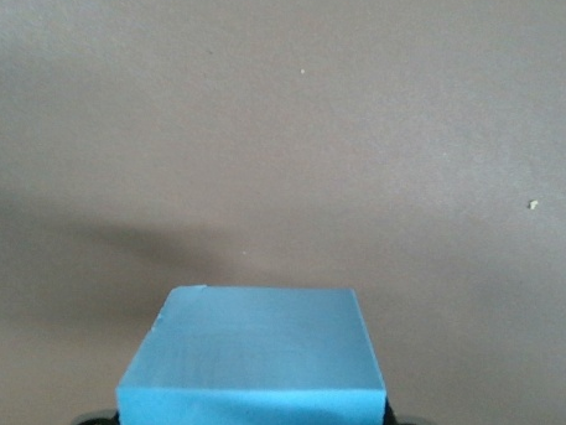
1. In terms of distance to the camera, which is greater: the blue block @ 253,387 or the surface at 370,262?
the surface at 370,262
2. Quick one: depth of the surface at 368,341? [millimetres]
133 mm
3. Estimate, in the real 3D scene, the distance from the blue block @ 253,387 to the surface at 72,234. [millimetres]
163 mm
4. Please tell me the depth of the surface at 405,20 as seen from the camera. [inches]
9.3 in
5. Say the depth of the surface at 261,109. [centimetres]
23.6 cm
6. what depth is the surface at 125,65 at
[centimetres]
22.6 cm
